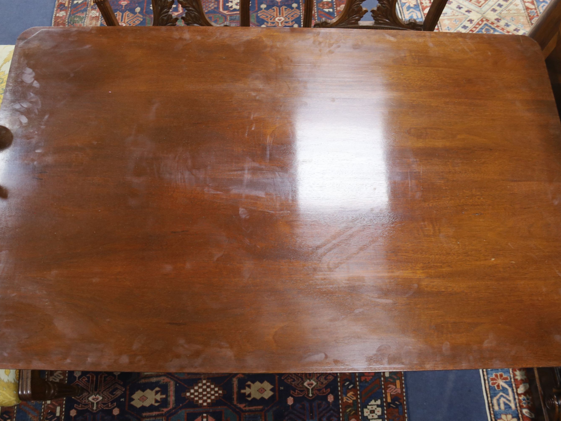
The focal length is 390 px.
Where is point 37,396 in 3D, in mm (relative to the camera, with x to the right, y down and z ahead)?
(-722, 550, 1146)

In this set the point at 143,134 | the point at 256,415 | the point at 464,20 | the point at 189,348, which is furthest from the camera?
the point at 464,20

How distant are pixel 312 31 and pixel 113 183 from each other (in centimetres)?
75

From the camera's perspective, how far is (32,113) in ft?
3.56

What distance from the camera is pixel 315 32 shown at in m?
1.21

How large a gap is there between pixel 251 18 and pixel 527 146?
5.19 ft

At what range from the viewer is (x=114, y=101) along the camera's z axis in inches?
43.5

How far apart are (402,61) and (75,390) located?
5.26 ft

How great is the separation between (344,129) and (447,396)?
3.83ft

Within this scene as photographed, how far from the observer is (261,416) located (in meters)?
1.54

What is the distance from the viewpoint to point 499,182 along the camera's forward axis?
1.07m

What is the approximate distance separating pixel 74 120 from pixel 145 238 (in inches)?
16.0

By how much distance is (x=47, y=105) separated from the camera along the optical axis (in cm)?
110

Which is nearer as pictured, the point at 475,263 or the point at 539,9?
the point at 475,263

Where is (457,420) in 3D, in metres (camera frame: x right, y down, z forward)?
(0.69, 0.82, 1.55)

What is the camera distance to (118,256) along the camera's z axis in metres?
0.97

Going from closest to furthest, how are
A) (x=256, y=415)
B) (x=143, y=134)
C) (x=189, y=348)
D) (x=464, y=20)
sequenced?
(x=189, y=348), (x=143, y=134), (x=256, y=415), (x=464, y=20)

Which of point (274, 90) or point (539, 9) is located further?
point (539, 9)

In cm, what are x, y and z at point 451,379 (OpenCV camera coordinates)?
(68, 67, 159)

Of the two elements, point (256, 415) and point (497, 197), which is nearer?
point (497, 197)

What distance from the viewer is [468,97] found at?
1156mm

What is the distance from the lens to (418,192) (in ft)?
3.46

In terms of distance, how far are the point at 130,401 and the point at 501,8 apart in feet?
8.77
